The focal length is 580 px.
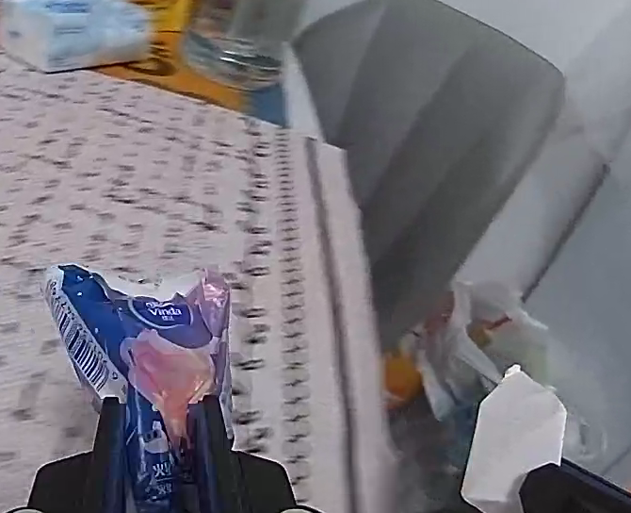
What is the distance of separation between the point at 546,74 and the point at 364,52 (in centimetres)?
31.6

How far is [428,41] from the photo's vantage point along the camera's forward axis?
2.875 ft

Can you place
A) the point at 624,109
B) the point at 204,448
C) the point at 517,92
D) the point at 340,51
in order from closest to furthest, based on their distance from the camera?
the point at 204,448
the point at 517,92
the point at 340,51
the point at 624,109

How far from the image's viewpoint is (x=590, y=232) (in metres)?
1.150

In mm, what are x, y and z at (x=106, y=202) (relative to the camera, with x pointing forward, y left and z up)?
(340, 128, 34)

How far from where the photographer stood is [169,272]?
12.31 inches

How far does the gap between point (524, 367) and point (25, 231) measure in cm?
93.1

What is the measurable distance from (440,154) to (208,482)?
773mm

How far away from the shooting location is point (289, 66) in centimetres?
75.8

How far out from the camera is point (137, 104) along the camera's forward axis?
1.558 ft

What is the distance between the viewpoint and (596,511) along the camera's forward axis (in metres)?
0.149

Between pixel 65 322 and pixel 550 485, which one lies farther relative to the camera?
pixel 550 485

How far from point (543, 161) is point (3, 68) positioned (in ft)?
3.392

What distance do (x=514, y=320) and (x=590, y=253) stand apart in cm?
24.1

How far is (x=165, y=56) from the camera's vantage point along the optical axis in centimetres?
61.2

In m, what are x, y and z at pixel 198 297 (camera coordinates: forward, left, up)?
(0.143, 0.029, -0.010)

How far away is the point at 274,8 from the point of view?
569 mm

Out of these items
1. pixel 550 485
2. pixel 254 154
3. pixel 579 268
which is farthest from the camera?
pixel 579 268

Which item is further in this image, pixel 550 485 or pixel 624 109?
pixel 624 109

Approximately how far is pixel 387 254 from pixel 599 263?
550 millimetres

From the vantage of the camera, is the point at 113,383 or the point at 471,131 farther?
the point at 471,131

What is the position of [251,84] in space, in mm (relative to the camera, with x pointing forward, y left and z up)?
(607, 63, 186)

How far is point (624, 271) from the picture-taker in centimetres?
102.9
